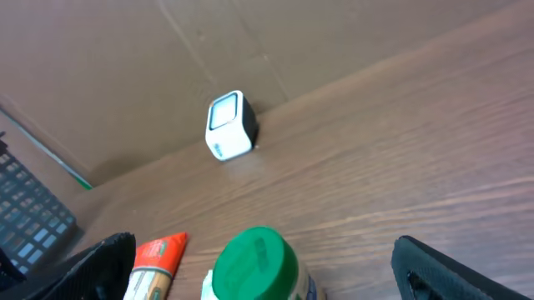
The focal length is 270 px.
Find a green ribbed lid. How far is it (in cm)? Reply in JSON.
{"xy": [256, 265], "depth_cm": 20.2}
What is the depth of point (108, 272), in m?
0.081
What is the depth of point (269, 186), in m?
0.416
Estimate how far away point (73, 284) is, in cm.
6.7
